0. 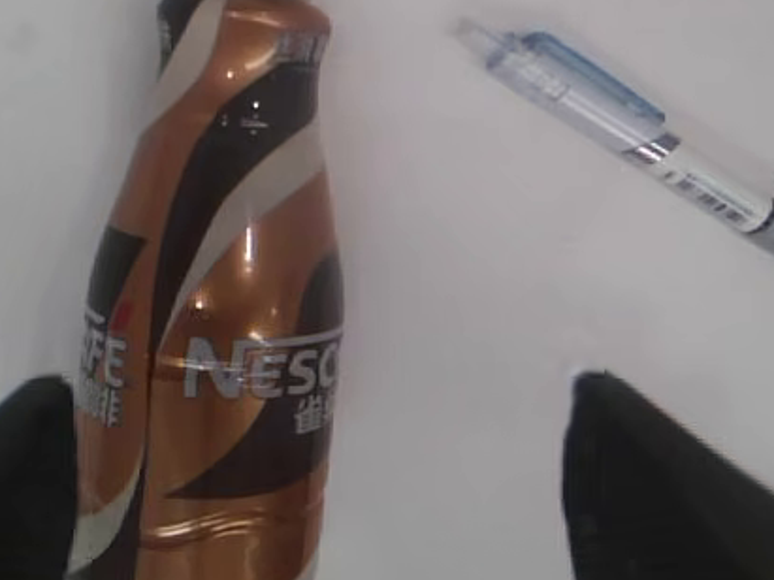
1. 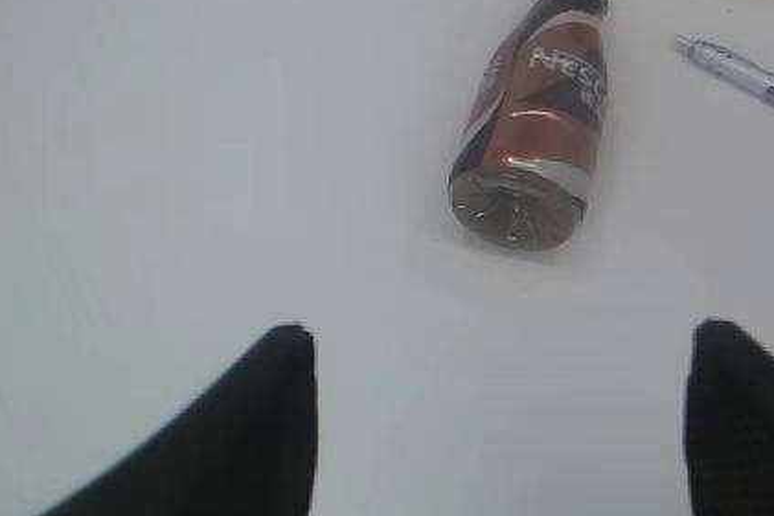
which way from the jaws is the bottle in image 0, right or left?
left
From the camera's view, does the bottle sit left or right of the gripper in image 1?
right
